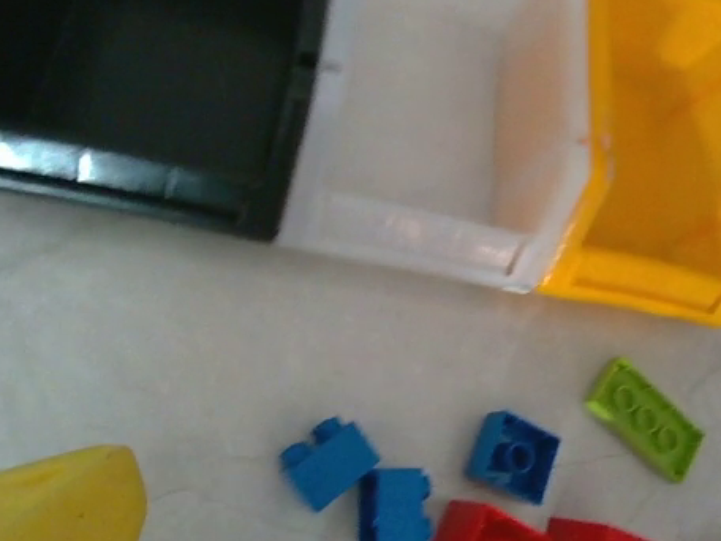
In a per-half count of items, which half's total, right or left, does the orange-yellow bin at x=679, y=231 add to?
Right.
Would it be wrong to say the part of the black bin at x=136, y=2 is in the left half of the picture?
No.
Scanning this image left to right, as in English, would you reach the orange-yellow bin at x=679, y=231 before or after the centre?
After.
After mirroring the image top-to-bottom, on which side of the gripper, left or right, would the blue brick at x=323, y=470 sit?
Left.
